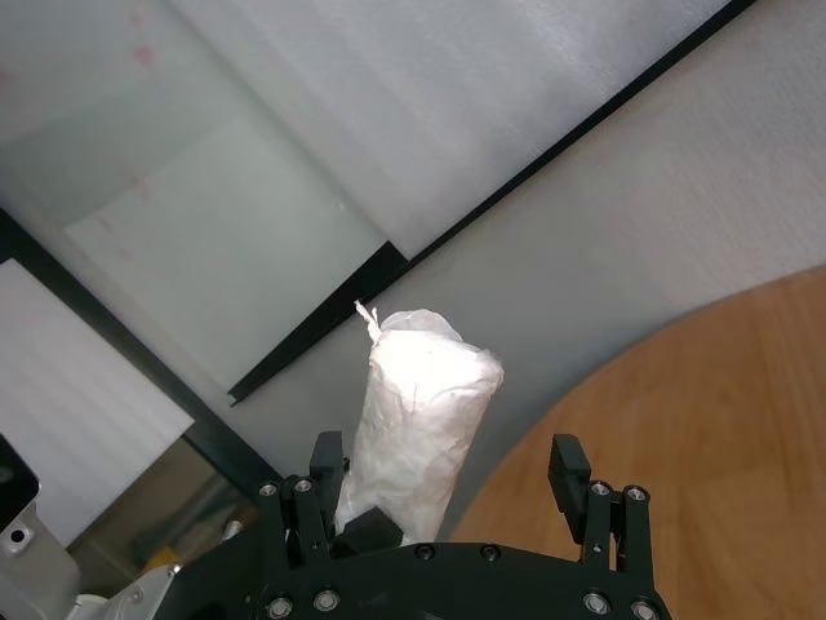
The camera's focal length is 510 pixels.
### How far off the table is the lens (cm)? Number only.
30.3

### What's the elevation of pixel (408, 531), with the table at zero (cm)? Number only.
20.6

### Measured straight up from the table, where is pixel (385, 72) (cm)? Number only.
43.1

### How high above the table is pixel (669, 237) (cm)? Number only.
9.1

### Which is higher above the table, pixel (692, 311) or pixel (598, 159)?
pixel (598, 159)

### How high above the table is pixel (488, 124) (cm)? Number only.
30.9

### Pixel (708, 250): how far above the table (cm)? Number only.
6.0

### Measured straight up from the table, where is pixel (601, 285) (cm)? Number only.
7.0

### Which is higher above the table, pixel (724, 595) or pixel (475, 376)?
pixel (475, 376)

